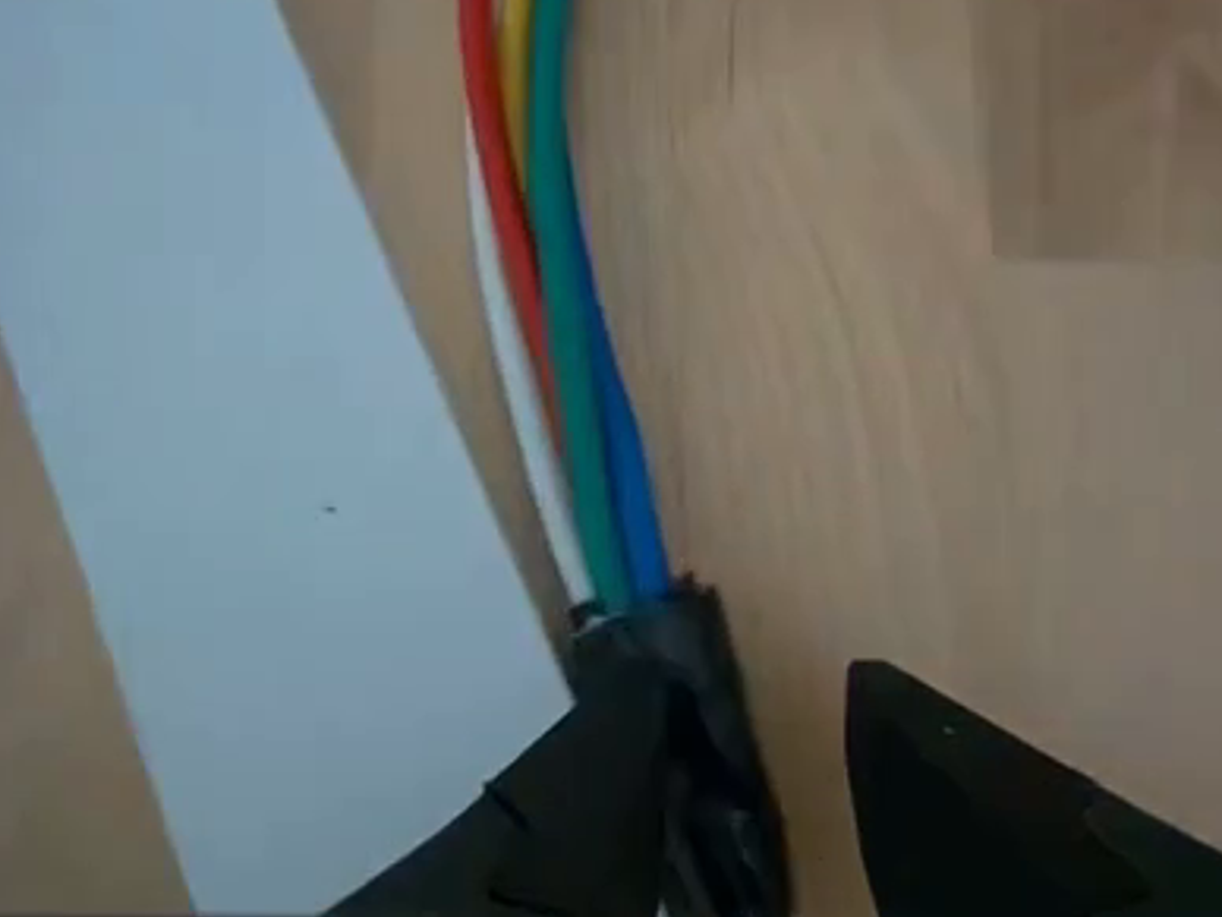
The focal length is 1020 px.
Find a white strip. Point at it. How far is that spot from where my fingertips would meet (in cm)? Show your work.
Where the fingertips would meet: pixel (768, 707), depth ≈ 11.0 cm
White strip: pixel (341, 682), depth ≈ 13.0 cm
Forward = object depth − fingertip depth = 13.0 − 11.0 = 2.0 cm
Right of the fingertips ≈ -5.2 cm
Down from the fingertips ≈ 0.0 cm
Distance = √(forward² + right² + down²) = √(2.0² + (-5.2)² + 0.0²) = 5.6 cm
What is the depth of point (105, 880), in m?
0.128
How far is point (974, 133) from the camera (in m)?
0.141
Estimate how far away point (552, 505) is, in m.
0.130
